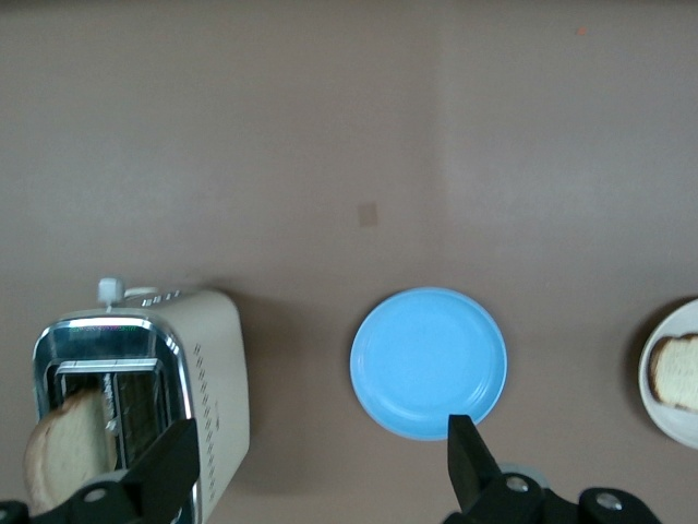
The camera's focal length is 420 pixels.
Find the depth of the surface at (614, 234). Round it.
Looks like 0.53 m.
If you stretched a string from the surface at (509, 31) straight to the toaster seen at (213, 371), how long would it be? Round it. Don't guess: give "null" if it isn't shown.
Best guess: 0.53 m.
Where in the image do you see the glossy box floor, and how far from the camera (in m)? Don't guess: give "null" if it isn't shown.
null
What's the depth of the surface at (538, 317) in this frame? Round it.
Depth: 0.55 m.
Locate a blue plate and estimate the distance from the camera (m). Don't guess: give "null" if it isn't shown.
(429, 361), 0.55 m
